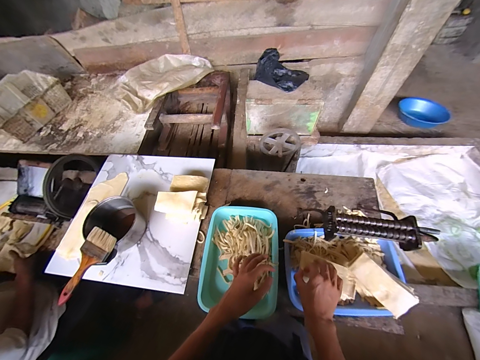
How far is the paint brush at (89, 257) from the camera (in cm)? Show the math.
Opposite edges: (105, 231), (61, 305)
Real size across the view ≈ 24.2 cm
Apparent size = √((105 − 61)² + (305 − 231)²) = 86 px
Focal length ≈ 210 px
Distance from the camera = focal length × real size / apparent size = 210 × 24.2 / 86 = 59.1 cm
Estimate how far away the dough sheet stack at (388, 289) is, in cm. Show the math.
Opposite edges: (351, 264), (408, 309)
Real size across the view ≈ 18.2 cm
Apparent size = √((408 − 351)² + (309 − 264)²) = 73 px
Distance from the camera = focal length × real size / apparent size = 210 × 18.2 / 73 = 52.4 cm
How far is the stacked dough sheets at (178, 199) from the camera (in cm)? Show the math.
Opposite edges: (154, 206), (207, 206)
Real size across the view ≈ 18.7 cm
Apparent size = 207 − 154 = 53 px
Distance from the camera = focal length × real size / apparent size = 210 × 18.7 / 53 = 74.1 cm
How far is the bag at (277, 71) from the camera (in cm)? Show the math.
Opposite edges: (259, 58), (297, 88)
Real size across the view ≈ 22.3 cm
Apparent size = √((297 − 259)² + (88 − 58)²) = 48 px
Distance from the camera = focal length × real size / apparent size = 210 × 22.3 / 48 = 97.6 cm
